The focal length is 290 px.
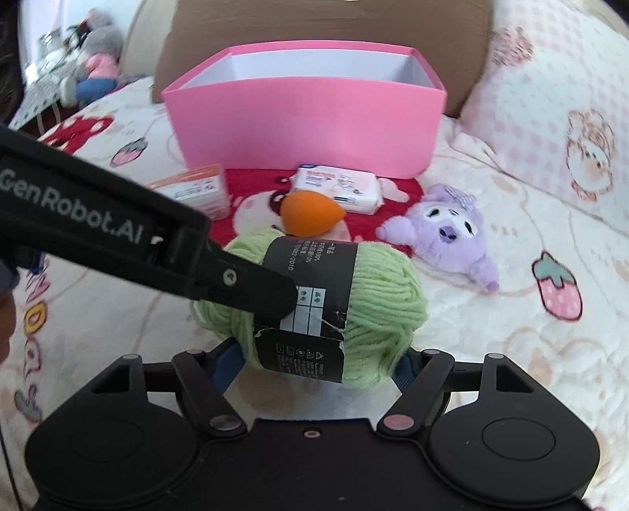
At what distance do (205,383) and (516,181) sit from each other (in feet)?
1.284

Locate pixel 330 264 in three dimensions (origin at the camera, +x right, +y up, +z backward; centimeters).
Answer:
(0.8, 0.2, -12.4)

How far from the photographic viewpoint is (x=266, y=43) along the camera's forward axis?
0.337 metres

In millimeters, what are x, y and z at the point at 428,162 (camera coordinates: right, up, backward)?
(121, 111, -269)

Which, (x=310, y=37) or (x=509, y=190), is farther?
(x=310, y=37)

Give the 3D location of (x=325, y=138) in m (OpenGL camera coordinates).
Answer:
(0.014, 0.131, -0.269)

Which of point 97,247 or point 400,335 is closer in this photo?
point 97,247

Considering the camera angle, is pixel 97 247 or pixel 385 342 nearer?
pixel 97 247

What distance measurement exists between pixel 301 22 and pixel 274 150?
0.873 ft

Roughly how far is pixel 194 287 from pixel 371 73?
429 millimetres

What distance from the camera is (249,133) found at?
10.91 inches

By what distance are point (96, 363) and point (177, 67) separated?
0.538 m

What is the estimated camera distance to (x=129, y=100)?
0.494 meters

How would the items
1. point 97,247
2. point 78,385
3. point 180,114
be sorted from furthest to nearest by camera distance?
1. point 180,114
2. point 78,385
3. point 97,247

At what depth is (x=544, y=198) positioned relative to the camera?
0.897 ft

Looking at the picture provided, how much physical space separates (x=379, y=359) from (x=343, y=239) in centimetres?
14.7

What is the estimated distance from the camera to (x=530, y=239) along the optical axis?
0.787 ft

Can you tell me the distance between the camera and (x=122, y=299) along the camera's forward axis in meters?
0.203

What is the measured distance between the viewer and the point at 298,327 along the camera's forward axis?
11.8cm

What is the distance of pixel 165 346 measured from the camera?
179 mm

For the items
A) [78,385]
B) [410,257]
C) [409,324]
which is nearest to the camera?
[409,324]

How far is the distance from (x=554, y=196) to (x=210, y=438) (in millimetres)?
429

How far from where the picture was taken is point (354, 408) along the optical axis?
6.19 inches
